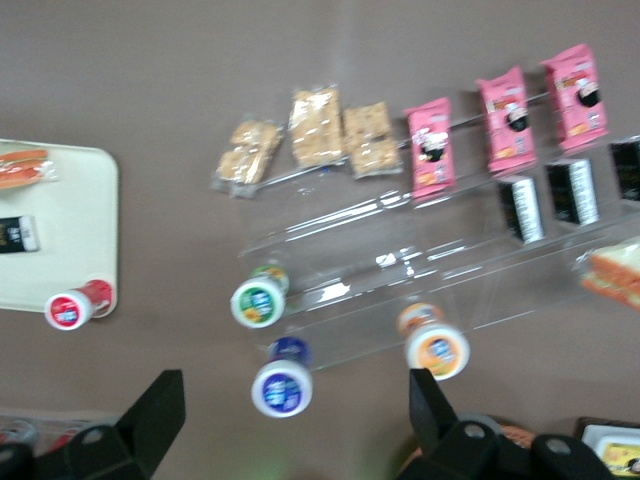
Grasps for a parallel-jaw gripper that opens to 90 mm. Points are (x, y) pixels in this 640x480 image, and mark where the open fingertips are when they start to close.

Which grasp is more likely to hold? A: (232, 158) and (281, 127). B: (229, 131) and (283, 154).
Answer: B

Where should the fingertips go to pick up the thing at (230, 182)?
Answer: [[223, 145], [274, 168]]

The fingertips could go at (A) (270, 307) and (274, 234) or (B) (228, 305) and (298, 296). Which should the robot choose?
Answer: B

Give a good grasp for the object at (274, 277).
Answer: [[235, 280], [290, 313]]

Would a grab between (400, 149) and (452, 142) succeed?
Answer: Yes

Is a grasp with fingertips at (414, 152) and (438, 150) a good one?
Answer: No

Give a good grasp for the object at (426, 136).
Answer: [[401, 154], [451, 147]]

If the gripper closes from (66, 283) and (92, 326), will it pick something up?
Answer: Yes

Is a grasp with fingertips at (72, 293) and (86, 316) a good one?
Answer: No

